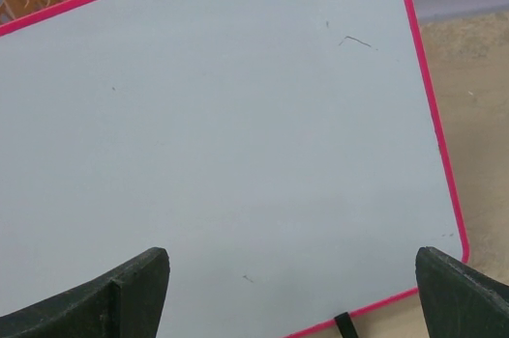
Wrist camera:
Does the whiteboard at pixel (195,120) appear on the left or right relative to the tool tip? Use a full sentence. The whiteboard at pixel (195,120) is positioned to the gripper's left.
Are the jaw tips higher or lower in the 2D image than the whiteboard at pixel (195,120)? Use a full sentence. In the 2D image, the jaw tips appear lower than the whiteboard at pixel (195,120).
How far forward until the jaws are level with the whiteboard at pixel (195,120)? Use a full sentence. Counting only the direction the gripper points, the whiteboard at pixel (195,120) is ahead of the jaw tips by 15.5 centimetres.
